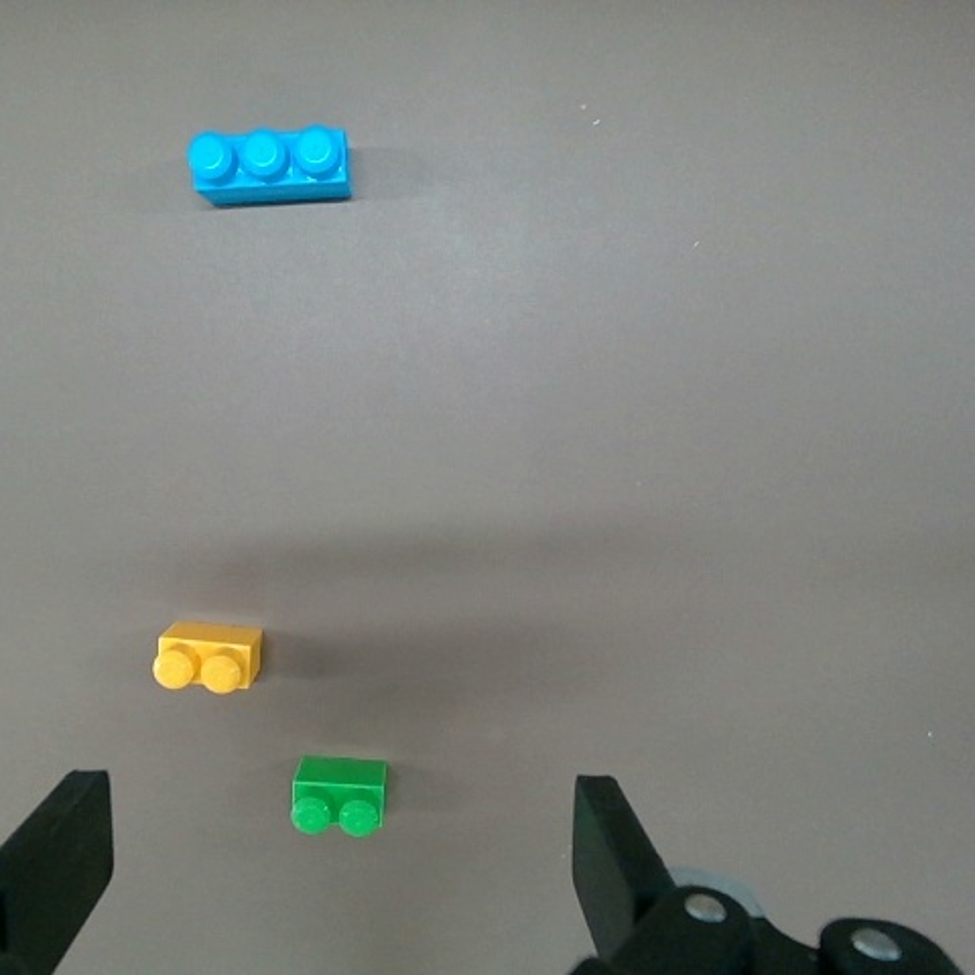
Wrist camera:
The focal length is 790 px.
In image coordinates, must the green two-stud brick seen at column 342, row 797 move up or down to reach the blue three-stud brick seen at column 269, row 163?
Up

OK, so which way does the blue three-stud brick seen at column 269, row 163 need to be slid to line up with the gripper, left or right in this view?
Right

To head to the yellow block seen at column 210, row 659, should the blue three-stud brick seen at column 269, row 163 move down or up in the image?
Down

